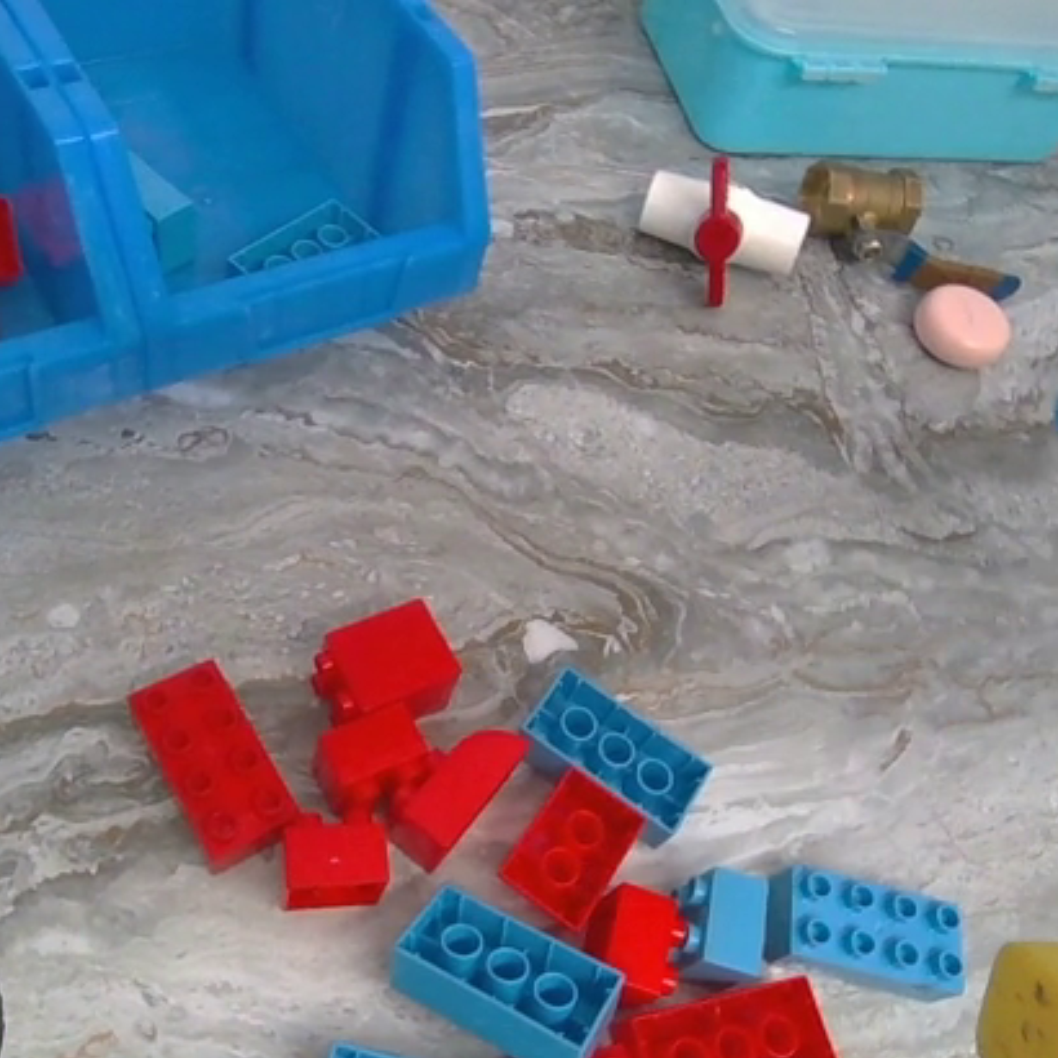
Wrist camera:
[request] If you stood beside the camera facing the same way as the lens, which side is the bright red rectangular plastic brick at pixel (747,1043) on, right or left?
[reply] right
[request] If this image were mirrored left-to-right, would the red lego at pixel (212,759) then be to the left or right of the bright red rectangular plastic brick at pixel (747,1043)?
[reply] right
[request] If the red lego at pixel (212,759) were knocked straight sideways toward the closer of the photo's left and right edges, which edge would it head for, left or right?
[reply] left
